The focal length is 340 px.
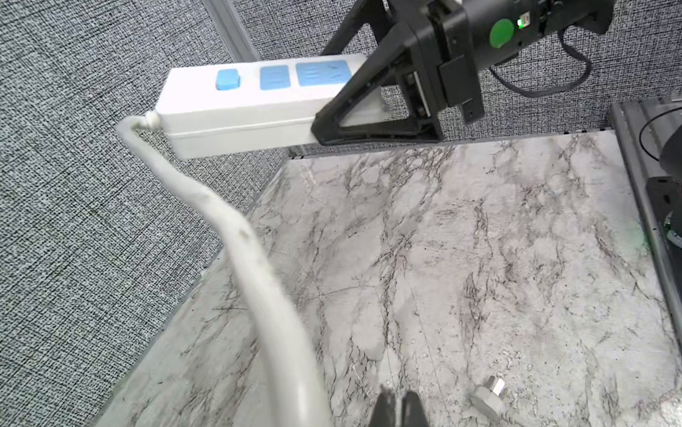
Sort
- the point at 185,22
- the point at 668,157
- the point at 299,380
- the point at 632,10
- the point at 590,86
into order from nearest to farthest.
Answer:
the point at 299,380, the point at 668,157, the point at 632,10, the point at 590,86, the point at 185,22

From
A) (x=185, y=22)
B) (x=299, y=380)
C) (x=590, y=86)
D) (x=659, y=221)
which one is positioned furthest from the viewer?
(x=185, y=22)

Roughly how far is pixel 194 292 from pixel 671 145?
691 millimetres

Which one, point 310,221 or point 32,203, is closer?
point 32,203

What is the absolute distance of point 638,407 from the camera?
26.9 centimetres

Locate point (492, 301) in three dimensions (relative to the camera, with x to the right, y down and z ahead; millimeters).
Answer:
(190, 103, 395)

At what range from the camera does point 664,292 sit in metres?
0.323

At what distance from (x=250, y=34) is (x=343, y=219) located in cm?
43.0

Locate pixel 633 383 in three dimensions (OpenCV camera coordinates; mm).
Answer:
(280, 152, 282)

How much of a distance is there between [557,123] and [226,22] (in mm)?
689

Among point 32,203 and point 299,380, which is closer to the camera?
point 299,380

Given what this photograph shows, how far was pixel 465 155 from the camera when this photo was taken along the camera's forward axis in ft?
1.988

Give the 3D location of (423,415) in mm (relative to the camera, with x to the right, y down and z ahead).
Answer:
(20, 45, 78)

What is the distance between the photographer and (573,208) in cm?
44.0

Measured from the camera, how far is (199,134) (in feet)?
0.665

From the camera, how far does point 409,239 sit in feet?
1.703

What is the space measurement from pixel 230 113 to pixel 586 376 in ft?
1.251

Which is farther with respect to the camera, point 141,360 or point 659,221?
point 141,360

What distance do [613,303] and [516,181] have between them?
23.2cm

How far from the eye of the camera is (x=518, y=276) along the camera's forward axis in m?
0.404

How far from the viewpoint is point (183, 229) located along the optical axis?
2.176 ft

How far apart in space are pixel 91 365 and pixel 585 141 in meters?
0.834

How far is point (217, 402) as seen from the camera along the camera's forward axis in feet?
1.488
